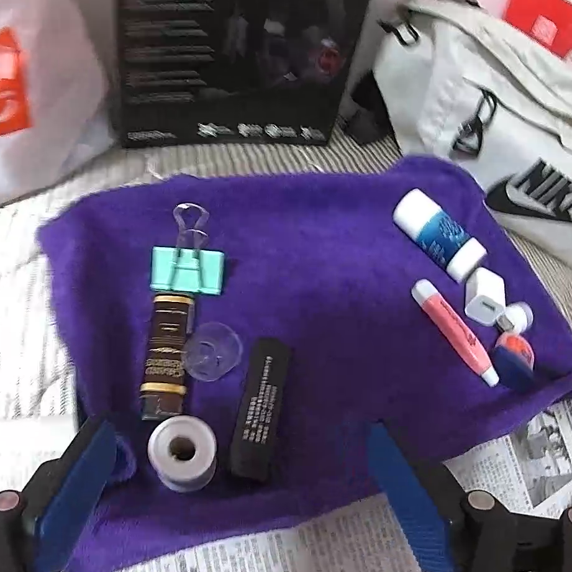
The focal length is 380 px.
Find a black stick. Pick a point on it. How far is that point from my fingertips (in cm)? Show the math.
Where the fingertips would meet: at (242, 420), depth ≈ 13.1 cm
Black stick: at (261, 408), depth ≈ 18.7 cm
Forward = object depth − fingertip depth = 18.7 − 13.1 = 5.6 cm
Right of the fingertips ≈ 1.0 cm
Down from the fingertips ≈ 0.9 cm
Distance = √(forward² + right² + down²) = √(5.6² + 1.0² + 0.9²) = 5.8 cm
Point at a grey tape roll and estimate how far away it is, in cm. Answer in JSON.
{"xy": [181, 453], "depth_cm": 16.1}
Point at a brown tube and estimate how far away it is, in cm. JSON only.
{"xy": [168, 353], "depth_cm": 20.0}
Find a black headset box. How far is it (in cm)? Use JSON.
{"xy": [242, 33], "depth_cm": 24.5}
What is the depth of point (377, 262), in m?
0.267
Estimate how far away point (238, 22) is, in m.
0.235
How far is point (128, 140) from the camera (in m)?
0.315
